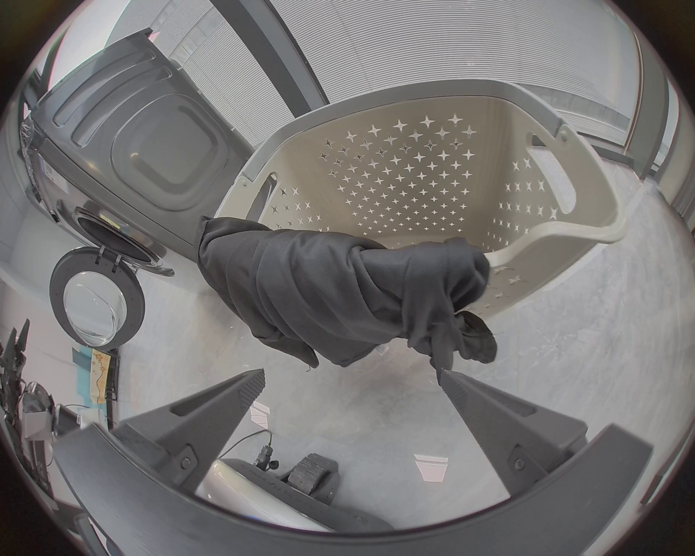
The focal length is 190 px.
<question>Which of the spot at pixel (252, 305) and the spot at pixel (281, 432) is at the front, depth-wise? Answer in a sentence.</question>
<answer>It's the spot at pixel (252, 305).</answer>
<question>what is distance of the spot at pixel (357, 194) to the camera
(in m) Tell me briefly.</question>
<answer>Estimated at 0.383 m.</answer>
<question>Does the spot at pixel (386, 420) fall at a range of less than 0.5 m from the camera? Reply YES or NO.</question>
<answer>YES</answer>
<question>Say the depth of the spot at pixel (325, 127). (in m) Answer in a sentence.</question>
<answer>The spot at pixel (325, 127) sits about 0.251 m away.</answer>
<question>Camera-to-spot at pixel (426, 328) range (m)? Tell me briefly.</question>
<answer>Close to 0.140 m.</answer>
